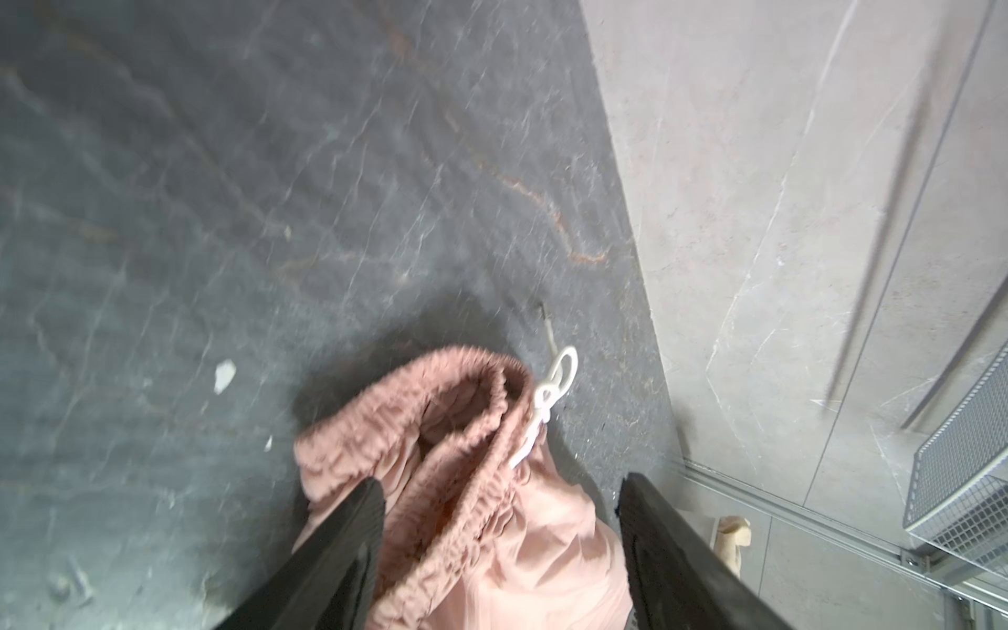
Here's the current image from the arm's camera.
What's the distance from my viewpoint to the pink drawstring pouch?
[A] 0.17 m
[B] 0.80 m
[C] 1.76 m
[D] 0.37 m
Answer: A
